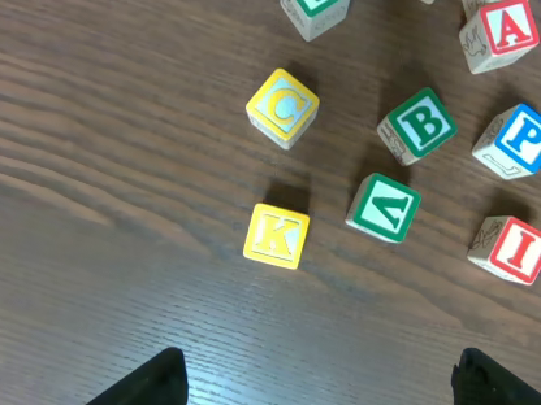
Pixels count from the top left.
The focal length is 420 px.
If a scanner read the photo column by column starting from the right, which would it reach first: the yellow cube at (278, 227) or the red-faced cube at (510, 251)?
the red-faced cube

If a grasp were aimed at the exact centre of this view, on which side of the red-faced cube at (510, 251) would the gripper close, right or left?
left

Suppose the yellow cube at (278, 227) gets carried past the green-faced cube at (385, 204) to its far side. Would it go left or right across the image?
right

